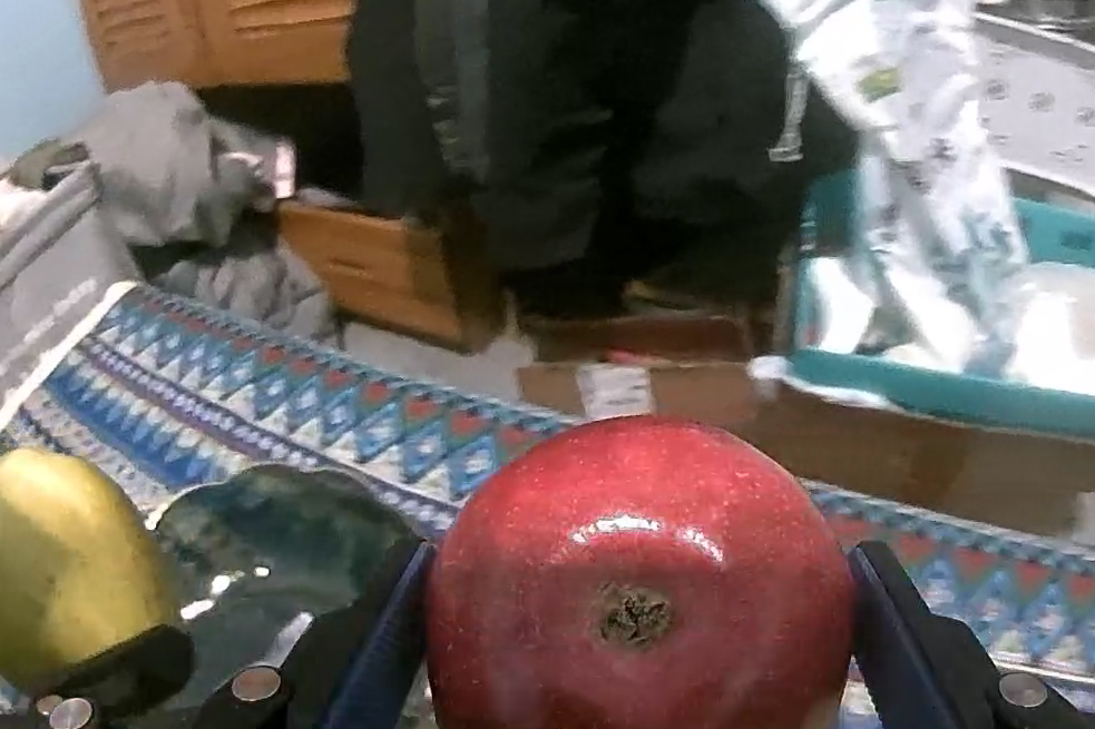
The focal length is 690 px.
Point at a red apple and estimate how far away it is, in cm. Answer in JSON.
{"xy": [641, 597], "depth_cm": 8.2}
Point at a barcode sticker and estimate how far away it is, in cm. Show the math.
Location: (615, 391)
Edges: (580, 393), (650, 385)
Size in the image = √((650 - 580)² + (393 - 385)²) = 70 px
Real size ≈ 7.9 cm
Distance = focal length × real size / size in the image = 690 × 7.9 / 70 = 77.9 cm
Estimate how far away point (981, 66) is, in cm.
58.8
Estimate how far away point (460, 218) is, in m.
0.862
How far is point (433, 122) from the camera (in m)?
0.626
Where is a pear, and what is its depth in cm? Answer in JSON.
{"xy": [96, 591], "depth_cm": 12.1}
